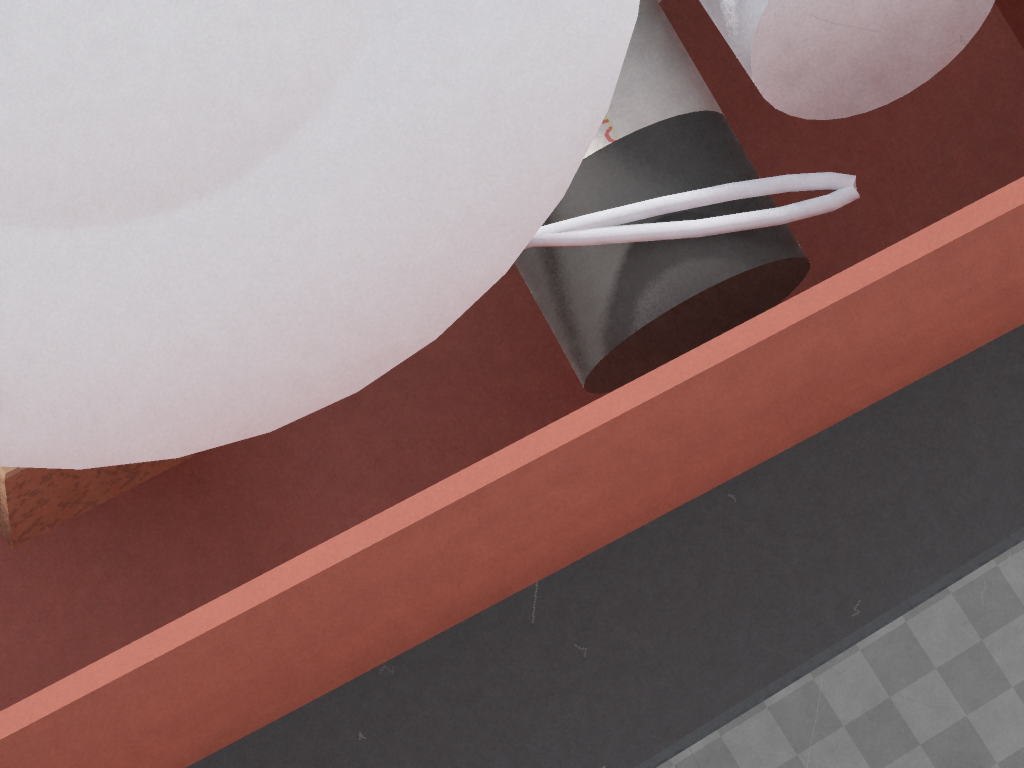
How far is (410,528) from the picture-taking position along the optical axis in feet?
1.561

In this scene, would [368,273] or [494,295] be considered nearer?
[368,273]

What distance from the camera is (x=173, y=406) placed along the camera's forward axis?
0.543m

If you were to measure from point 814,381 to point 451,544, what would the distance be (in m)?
0.098

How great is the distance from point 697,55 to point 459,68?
0.159 metres

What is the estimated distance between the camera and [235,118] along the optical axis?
1.733 ft

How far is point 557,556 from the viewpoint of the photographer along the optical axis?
61.6cm

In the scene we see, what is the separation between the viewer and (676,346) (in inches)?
23.25

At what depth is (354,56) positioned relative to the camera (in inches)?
20.69

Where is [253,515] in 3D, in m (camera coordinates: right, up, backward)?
(-0.066, -0.034, -0.642)

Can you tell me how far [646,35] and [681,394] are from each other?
119 mm

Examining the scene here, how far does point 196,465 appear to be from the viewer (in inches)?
25.37

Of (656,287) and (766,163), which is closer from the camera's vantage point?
(656,287)

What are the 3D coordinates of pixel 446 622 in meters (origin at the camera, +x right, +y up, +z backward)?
(-0.016, -0.060, -0.625)

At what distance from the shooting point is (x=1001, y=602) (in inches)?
58.30

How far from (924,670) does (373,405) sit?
0.885 metres

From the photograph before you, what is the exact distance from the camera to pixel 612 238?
0.552 meters

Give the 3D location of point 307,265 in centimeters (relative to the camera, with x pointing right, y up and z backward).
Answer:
(-4.4, 2.5, -53.7)

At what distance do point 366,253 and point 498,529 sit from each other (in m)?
0.065

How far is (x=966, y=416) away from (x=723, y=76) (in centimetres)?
11.1
